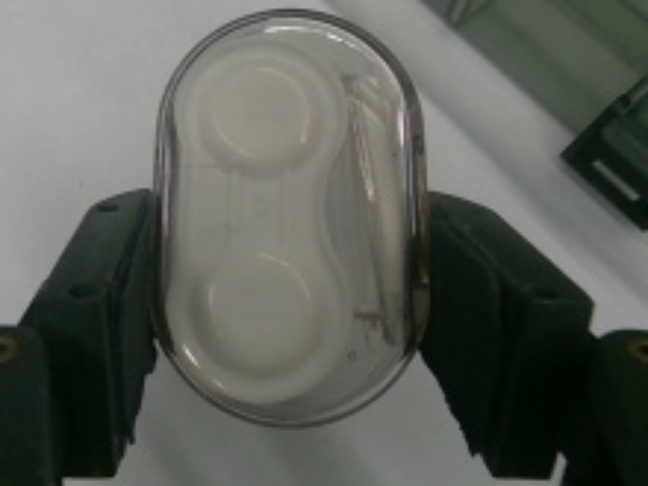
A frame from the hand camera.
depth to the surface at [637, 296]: 164 millimeters
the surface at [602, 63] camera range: 149 millimeters
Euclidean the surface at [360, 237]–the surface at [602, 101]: 93 millimeters
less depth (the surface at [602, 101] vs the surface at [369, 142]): the surface at [369, 142]
